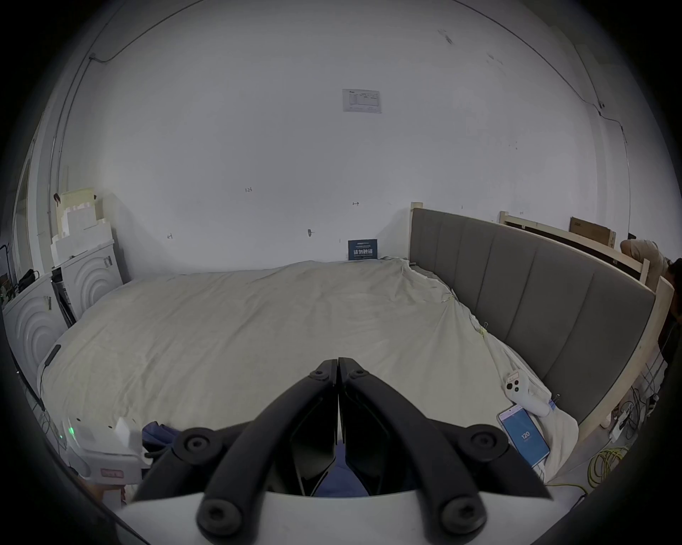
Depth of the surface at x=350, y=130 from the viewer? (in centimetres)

95.2 centimetres.

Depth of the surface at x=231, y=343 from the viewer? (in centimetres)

50.3 centimetres.

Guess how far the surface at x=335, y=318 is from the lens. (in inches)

24.3 inches.

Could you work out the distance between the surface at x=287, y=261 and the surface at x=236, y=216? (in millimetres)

416 millimetres.

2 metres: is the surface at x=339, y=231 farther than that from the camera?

No.

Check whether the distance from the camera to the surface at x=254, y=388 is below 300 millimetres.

No.

